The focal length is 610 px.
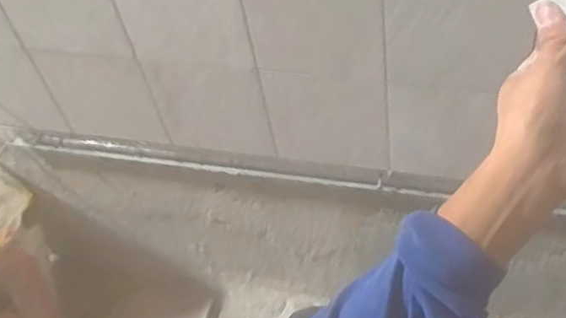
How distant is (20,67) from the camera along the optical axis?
33.16 inches

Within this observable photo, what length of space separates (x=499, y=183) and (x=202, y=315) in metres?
0.87

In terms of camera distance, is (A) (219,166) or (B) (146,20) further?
(A) (219,166)

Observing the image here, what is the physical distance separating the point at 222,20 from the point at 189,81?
11.6cm

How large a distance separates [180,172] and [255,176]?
123 mm

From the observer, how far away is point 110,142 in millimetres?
937

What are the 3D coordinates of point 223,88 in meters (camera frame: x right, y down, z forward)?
(-0.070, -0.088, 0.774)

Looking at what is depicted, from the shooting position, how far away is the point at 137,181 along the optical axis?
100.7 centimetres

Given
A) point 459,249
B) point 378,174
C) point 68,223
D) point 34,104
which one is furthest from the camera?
point 68,223

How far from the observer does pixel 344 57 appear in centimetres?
65.7

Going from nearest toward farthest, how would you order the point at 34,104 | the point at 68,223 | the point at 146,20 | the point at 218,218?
1. the point at 146,20
2. the point at 34,104
3. the point at 218,218
4. the point at 68,223

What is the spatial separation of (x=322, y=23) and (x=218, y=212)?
0.45m

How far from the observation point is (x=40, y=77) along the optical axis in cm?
84.6

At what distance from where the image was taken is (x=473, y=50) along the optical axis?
0.59 m

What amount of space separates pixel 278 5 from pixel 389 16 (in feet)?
0.40

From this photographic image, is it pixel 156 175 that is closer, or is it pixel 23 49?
pixel 23 49

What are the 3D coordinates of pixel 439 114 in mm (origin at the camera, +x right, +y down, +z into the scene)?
(176, -50, 673)

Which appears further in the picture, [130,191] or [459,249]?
[130,191]

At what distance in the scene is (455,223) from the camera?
14.27 inches

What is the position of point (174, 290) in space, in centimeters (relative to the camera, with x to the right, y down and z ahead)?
(-19.3, 24.1, 118.4)

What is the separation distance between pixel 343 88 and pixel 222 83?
0.526ft

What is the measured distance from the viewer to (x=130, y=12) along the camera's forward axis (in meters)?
0.71

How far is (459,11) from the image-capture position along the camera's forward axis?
1.880ft
